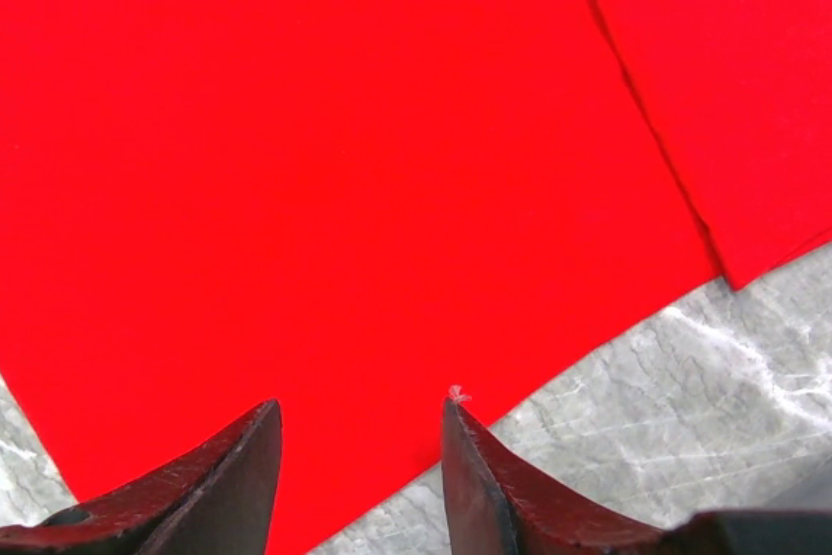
The lateral offset of the red cloth seen at (190, 209) from the gripper fingertips is 0.07 metres left.
The distance from the camera to the red cloth seen at (190, 209) is 0.23 metres.
